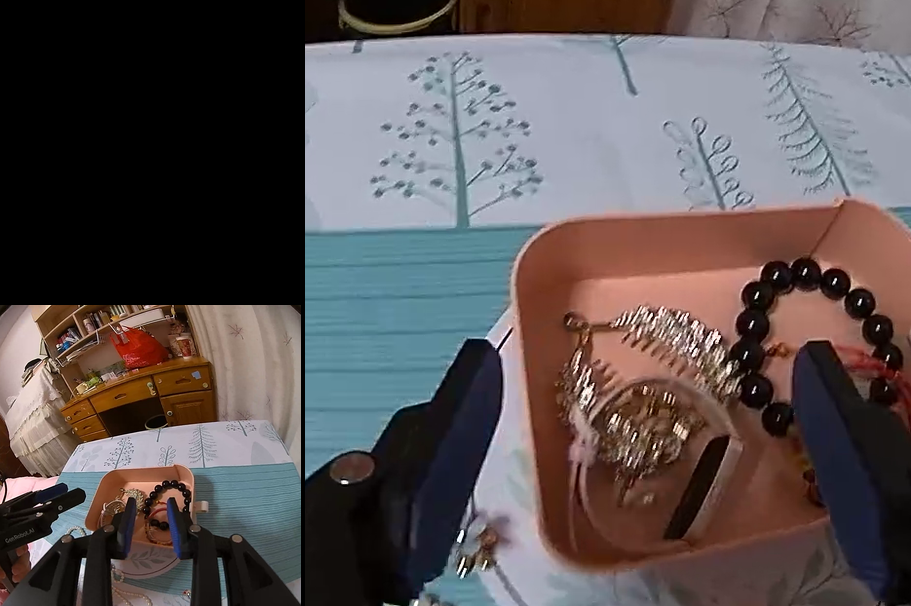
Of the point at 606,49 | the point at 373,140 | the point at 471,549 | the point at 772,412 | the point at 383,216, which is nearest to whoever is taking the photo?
the point at 471,549

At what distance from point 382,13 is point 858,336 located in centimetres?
107.6

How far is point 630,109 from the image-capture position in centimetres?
32.1

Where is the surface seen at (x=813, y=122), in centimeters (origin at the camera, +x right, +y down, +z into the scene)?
(12.6, -10.8, 34.1)

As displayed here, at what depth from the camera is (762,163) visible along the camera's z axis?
317mm

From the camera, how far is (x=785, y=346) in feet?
0.845

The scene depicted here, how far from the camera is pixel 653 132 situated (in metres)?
0.316

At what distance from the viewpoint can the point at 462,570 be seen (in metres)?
0.197

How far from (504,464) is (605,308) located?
7.9cm

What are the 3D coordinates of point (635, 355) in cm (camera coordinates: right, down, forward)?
(1.1, 2.2, 24.8)

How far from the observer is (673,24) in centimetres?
92.1

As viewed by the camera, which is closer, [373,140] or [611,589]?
[611,589]

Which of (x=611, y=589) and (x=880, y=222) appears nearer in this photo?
(x=611, y=589)

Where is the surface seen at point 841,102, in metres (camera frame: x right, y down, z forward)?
(0.154, -0.128, 0.356)

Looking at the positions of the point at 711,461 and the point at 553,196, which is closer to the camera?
the point at 711,461

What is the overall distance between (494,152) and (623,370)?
130mm

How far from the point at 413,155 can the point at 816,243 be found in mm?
202

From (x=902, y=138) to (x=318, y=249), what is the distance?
35.0 centimetres

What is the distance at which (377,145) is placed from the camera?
0.284 meters

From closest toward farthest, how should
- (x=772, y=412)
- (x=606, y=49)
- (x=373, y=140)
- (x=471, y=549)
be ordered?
1. (x=471, y=549)
2. (x=772, y=412)
3. (x=373, y=140)
4. (x=606, y=49)

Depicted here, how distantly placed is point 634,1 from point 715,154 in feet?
2.269

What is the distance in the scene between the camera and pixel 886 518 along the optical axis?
7.3 cm

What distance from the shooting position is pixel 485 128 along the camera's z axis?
30.0cm
